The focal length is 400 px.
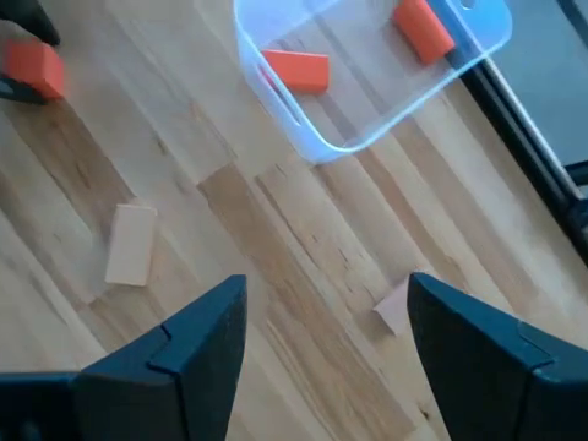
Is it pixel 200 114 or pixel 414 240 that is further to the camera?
pixel 414 240

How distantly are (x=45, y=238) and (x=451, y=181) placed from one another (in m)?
0.36

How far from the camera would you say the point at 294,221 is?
0.35m

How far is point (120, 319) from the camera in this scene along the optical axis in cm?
31.5

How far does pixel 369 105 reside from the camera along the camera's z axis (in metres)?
0.38

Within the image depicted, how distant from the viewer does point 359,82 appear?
0.38 metres

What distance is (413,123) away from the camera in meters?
0.39

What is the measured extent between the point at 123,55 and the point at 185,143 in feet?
0.30

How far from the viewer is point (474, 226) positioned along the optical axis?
0.39 m

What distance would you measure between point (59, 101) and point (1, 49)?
0.195 feet

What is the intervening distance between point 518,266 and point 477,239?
54 mm

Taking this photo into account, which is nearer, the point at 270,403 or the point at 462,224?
the point at 270,403

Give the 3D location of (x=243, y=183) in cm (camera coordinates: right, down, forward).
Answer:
(-4.4, -3.3, 34.8)

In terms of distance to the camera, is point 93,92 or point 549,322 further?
point 549,322

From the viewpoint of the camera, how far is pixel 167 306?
32.4 centimetres

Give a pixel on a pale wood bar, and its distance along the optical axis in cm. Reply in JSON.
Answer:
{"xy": [131, 243], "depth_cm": 31.5}

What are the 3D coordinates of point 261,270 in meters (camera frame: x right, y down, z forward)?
(-0.028, 0.043, 0.344)

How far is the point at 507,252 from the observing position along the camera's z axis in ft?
1.31
